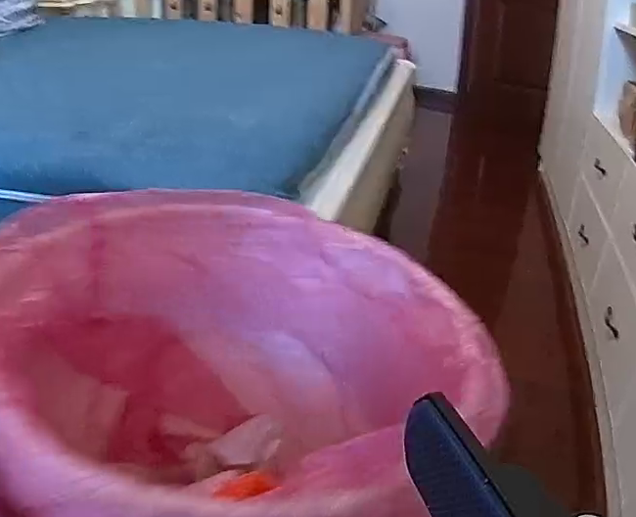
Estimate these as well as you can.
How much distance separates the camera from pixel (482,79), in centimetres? 361.8cm
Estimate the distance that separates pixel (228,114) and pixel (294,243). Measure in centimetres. 75.5cm
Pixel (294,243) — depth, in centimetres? 37.0cm
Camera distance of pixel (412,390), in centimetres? 29.8cm
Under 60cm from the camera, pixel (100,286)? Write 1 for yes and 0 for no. 1
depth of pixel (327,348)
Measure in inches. 14.7in
